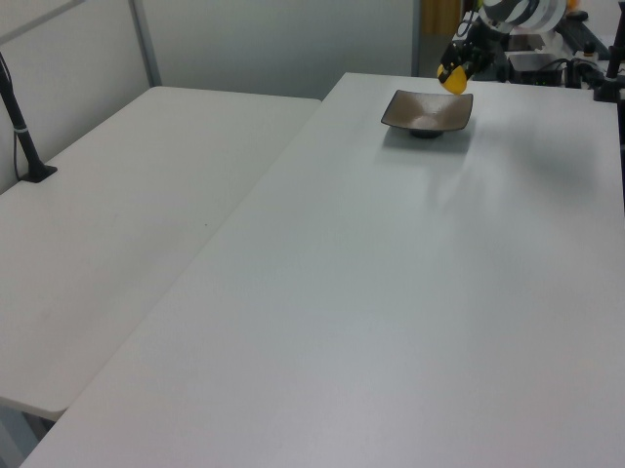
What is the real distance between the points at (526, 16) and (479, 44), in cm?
17.9
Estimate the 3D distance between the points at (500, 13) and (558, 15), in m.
0.13
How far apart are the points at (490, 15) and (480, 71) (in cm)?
27.5
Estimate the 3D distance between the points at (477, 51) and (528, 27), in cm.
18.2
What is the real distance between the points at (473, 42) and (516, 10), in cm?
20.0
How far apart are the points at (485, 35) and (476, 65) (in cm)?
10.0
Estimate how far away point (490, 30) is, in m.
1.36
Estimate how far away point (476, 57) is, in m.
1.43
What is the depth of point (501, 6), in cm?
117.6
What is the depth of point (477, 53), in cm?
141.5
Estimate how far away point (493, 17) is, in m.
1.21
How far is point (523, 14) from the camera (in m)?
1.19
